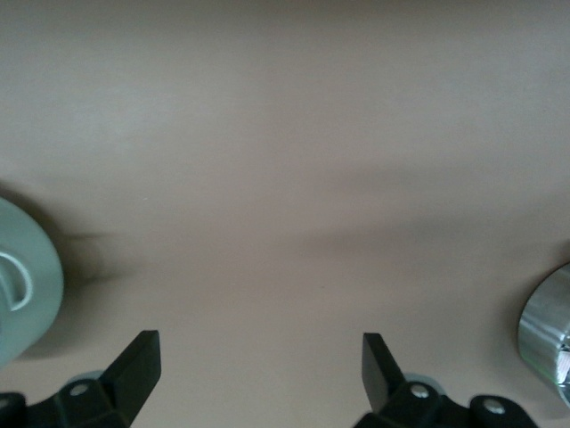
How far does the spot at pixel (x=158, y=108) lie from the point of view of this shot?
44.6 cm
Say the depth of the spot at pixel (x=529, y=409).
58.1 cm
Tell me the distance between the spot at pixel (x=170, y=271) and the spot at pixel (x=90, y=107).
24.3 cm
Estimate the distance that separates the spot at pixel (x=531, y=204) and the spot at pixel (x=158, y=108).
54.1 cm
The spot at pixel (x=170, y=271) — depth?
49.7 cm
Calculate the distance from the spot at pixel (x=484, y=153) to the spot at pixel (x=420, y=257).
17.0 cm
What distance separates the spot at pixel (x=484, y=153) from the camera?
47.8 cm
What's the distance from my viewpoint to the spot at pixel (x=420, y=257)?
50.9 cm
